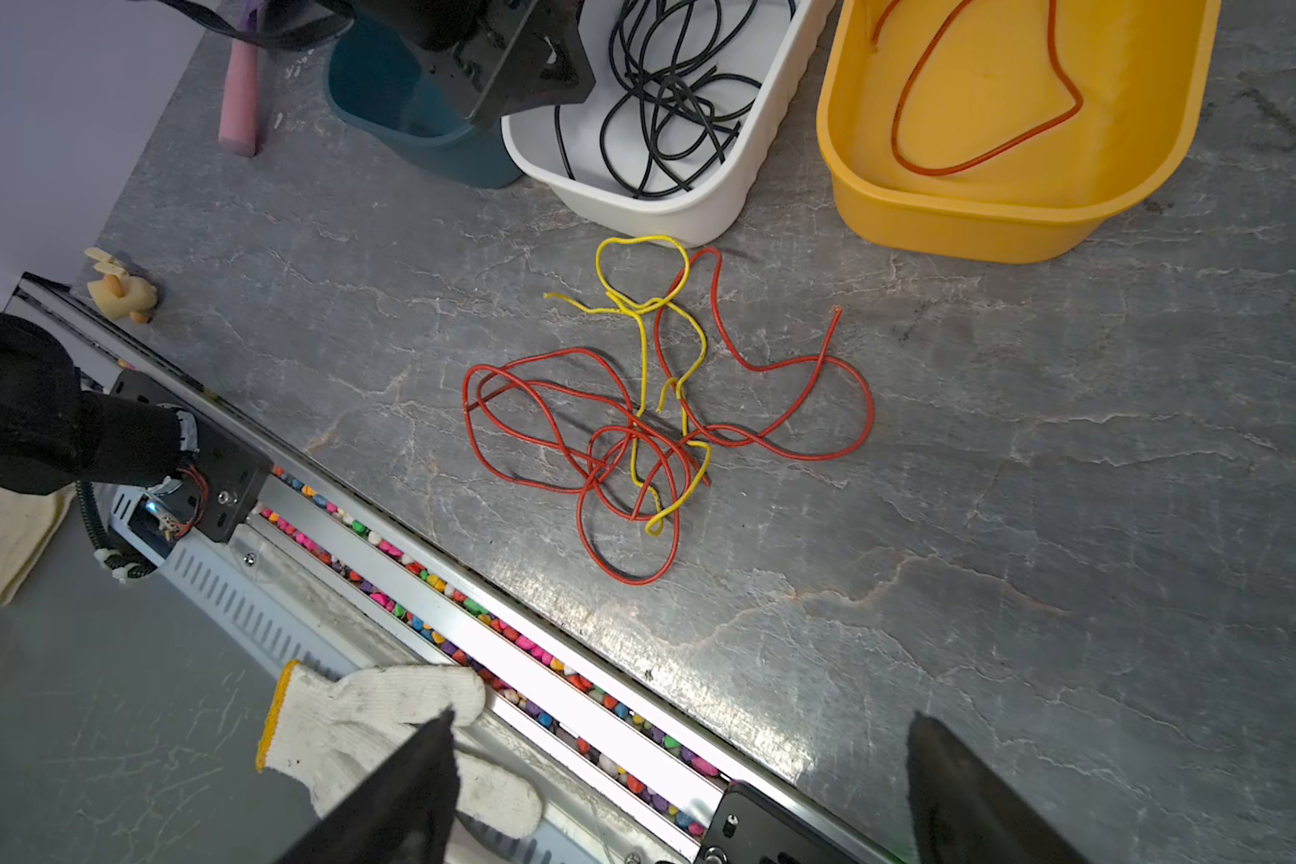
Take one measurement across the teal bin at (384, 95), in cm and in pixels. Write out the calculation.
Actual span ≈ 15.4 cm
Opposite edges: (334, 47), (499, 187)
Span in pixels = √((499 - 334)² + (187 - 47)²) = 216 px
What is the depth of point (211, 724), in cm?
38.7
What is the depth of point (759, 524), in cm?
31.1
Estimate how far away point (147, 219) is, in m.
0.52
